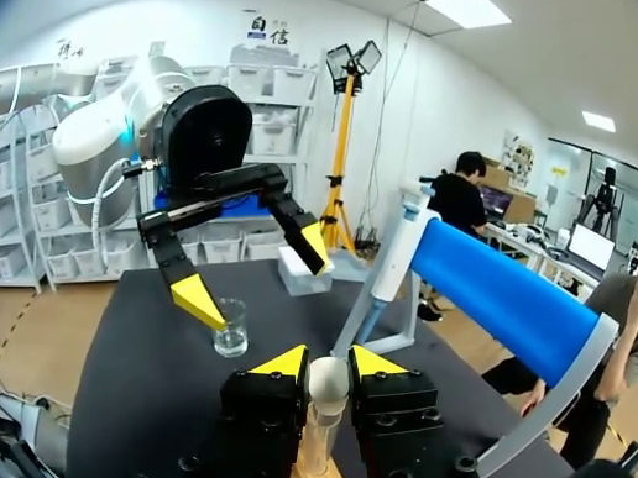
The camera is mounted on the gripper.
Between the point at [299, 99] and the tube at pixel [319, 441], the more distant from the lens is the point at [299, 99].
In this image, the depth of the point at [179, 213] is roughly 0.18 m.
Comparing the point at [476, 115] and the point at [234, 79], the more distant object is the point at [476, 115].
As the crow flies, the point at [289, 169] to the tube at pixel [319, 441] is 2.30 m.
